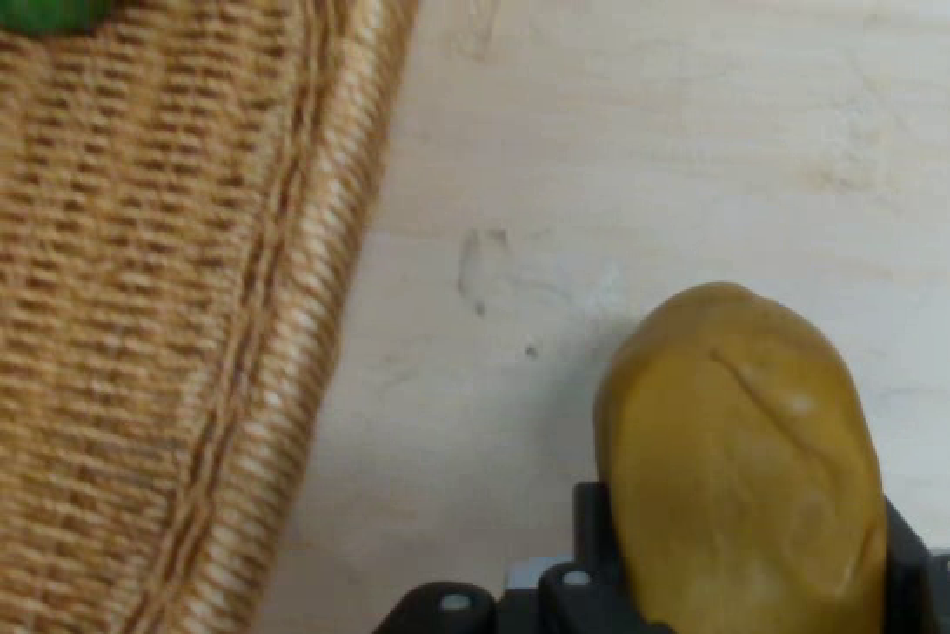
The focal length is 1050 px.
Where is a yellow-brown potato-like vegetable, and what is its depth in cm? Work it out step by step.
Position in the image: (736, 453)
Endpoints: (618, 533), (877, 464)
Apparent span = √((877 − 618)² + (533 − 464)²) = 268 px
Actual span ≈ 4.2 cm
Depth = focal length × actual span / apparent span = 1050 × 4.2 / 268 = 16.5 cm
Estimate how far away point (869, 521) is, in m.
0.160
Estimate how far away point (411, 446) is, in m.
0.245
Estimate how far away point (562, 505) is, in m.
0.239
